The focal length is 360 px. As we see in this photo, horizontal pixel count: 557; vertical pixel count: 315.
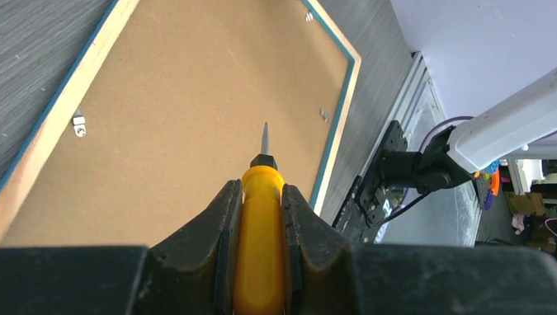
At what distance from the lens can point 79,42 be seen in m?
0.276

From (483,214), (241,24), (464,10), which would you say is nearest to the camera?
(241,24)

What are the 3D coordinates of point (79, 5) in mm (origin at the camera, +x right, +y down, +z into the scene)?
(-160, -122, 275)

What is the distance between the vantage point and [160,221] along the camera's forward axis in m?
0.329

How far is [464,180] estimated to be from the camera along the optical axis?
20.75 inches

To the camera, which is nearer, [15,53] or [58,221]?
[15,53]

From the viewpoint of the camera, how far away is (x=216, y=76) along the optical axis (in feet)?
1.224

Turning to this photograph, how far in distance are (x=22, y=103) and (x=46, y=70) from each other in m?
0.030

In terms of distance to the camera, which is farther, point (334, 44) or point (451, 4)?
point (451, 4)

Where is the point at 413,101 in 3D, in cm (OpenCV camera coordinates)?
(28.1, -11.8, 74.8)

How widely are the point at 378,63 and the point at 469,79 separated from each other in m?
0.270

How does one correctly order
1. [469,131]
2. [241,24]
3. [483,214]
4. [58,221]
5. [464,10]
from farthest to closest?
[483,214] → [464,10] → [469,131] → [241,24] → [58,221]

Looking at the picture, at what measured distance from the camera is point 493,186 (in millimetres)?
1108

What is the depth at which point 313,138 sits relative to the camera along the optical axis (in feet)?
1.648

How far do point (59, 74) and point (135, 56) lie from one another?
0.065 m

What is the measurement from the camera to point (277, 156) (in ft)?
1.454

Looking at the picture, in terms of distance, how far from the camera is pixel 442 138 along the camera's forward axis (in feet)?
1.791

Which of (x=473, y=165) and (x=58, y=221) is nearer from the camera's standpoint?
(x=58, y=221)

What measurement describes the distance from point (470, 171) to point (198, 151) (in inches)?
15.39

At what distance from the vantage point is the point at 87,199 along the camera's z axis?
28.2cm

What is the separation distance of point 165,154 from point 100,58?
100 millimetres

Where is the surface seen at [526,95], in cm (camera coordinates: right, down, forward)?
(29.5, -7.4, 43.0)

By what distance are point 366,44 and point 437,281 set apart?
25.01 inches
